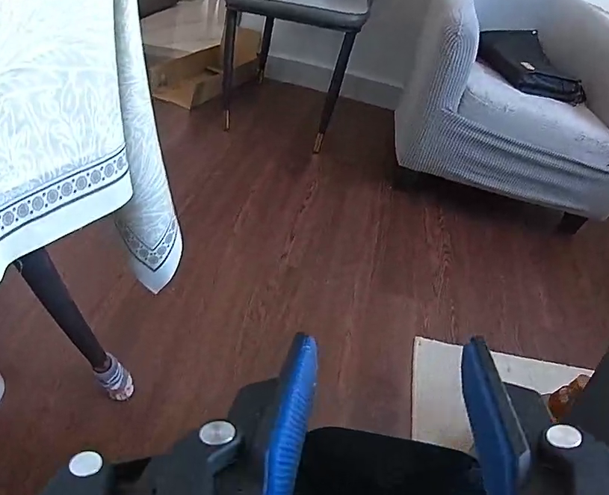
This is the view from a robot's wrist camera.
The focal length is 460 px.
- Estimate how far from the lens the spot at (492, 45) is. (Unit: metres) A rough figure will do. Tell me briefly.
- Close to 1.22 m.
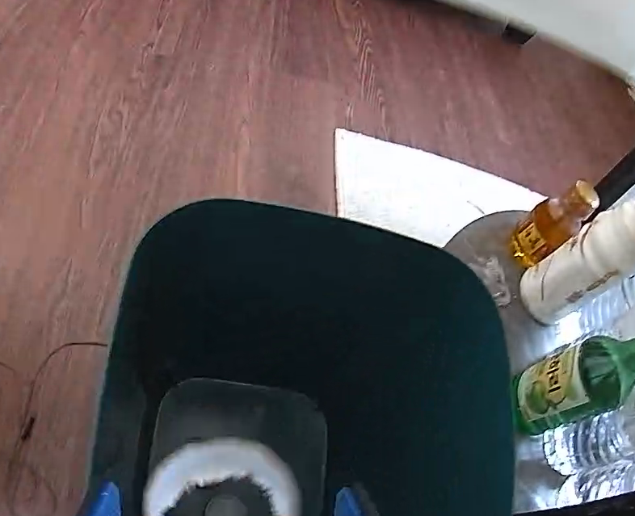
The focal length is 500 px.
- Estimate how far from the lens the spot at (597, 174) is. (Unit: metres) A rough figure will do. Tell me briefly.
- Close to 0.97 m.
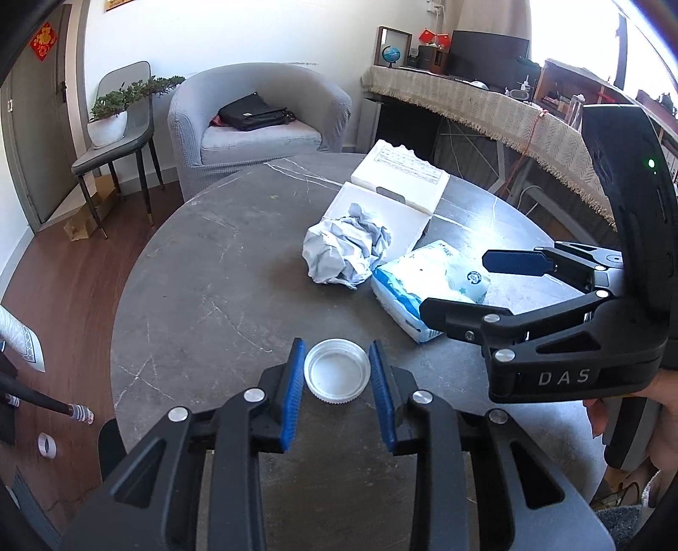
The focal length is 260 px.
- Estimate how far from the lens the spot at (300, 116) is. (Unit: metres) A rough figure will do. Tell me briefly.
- Close to 1.03 m.
